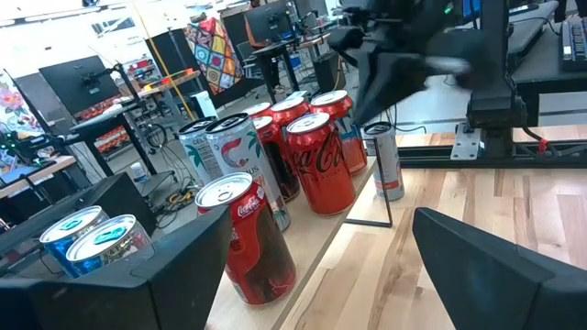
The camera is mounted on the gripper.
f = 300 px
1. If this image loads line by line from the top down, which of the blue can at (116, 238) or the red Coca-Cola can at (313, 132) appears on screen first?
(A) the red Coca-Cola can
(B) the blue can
A
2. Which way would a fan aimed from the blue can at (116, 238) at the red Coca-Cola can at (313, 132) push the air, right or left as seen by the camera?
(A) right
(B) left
A
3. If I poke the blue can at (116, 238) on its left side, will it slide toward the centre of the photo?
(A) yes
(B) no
A
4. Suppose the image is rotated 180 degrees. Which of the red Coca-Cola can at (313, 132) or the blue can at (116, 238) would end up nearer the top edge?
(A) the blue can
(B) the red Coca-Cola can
A
